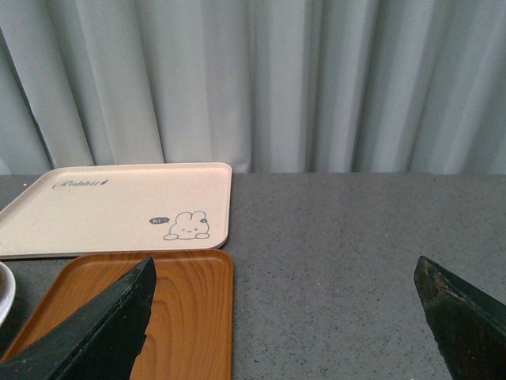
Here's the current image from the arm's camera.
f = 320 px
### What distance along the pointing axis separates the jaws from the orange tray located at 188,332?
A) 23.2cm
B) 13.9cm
B

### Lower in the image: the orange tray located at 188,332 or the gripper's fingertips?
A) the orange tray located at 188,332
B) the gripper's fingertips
A

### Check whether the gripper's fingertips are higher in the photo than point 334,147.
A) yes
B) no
B

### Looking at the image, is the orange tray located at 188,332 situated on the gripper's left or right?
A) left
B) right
A

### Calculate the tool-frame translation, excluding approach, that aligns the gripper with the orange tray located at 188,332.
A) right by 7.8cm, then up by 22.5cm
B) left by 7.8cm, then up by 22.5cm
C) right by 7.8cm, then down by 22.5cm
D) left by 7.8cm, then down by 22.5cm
D

